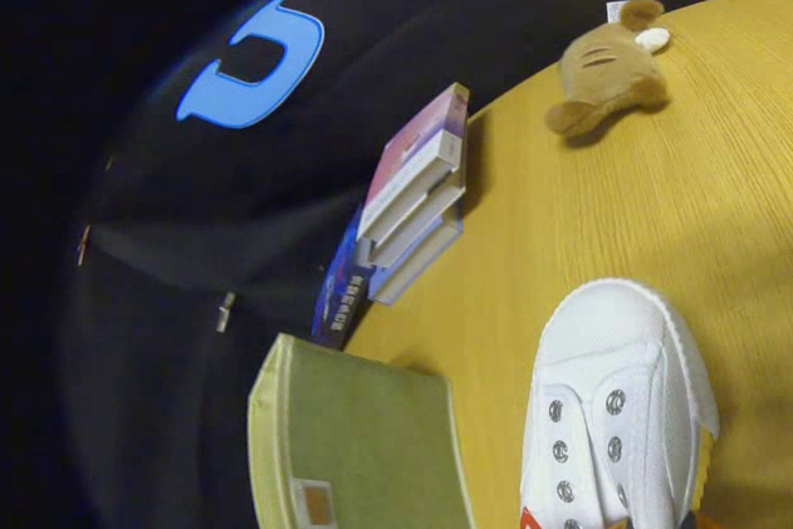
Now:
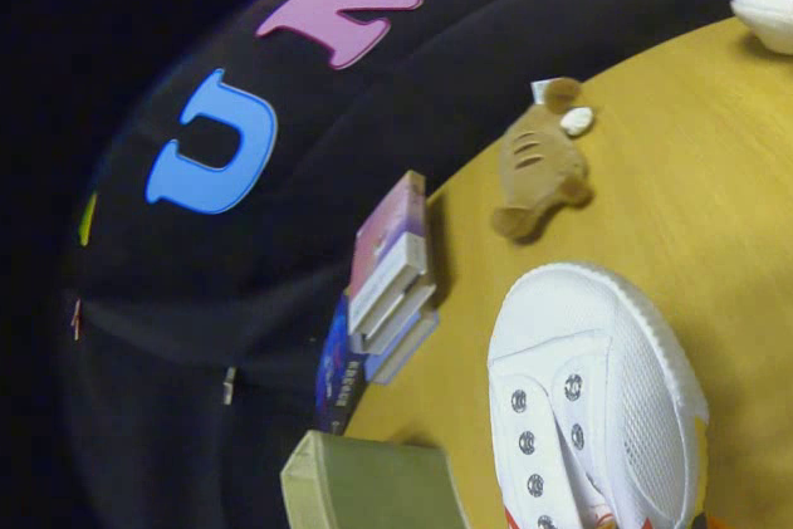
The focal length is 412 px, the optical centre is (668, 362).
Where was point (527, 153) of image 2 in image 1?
[597, 56]
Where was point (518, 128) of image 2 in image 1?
[587, 39]
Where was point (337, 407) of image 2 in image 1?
[332, 331]
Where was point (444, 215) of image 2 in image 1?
[486, 130]
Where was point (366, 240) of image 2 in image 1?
[394, 149]
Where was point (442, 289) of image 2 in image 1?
[473, 196]
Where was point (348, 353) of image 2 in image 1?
[353, 267]
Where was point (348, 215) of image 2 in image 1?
[380, 128]
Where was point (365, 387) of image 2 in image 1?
[366, 307]
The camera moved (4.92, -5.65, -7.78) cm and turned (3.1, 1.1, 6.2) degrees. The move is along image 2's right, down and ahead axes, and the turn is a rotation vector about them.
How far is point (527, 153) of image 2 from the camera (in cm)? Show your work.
Match in image 1: (597, 56)
Lens distortion: too large to triangulate
Depth by eye: about 39.6 cm
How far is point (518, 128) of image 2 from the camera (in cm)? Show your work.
Match in image 1: (587, 39)
Lens distortion: too large to triangulate
Depth by eye: about 42.5 cm
